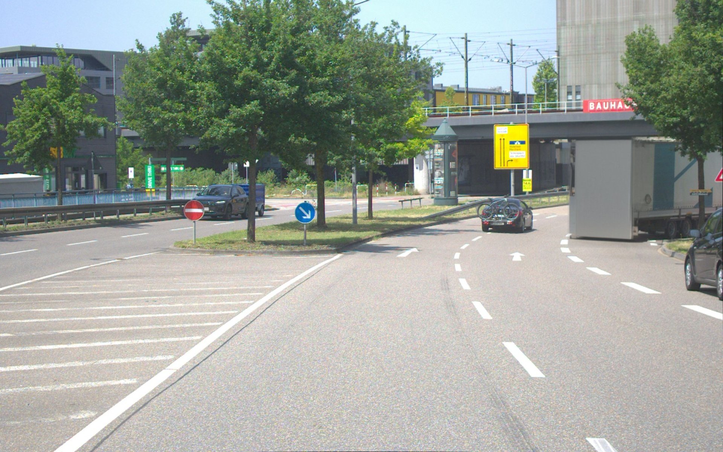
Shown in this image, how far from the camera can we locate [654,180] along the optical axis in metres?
50.0

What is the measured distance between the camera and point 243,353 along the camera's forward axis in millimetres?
13078

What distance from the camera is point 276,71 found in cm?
3561

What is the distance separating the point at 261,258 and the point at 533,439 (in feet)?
78.1

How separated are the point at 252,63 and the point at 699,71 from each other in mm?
12242

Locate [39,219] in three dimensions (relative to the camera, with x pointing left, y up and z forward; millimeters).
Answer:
(11598, 62, 46820)

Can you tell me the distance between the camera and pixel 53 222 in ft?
159

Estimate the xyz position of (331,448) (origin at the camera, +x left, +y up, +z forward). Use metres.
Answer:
(0.17, -1.42, 8.16)

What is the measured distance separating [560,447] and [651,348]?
251 inches

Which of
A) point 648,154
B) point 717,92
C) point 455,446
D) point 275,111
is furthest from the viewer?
point 648,154

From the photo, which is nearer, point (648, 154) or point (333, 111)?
point (333, 111)

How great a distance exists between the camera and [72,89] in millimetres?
50826

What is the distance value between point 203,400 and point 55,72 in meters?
43.7

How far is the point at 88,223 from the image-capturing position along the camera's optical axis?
49674 mm

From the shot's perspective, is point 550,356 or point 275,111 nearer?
point 550,356

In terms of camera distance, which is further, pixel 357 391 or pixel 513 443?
pixel 357 391

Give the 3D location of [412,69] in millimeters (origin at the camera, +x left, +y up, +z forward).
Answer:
(-2114, 5927, 50654)

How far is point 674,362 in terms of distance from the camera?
42.5ft

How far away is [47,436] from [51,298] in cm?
1134

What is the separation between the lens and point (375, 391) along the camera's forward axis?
1053 centimetres

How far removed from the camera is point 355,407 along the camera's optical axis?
9.72 metres

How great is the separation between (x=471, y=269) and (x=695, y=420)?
20.4m

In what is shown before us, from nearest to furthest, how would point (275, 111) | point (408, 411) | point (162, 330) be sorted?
point (408, 411) < point (162, 330) < point (275, 111)
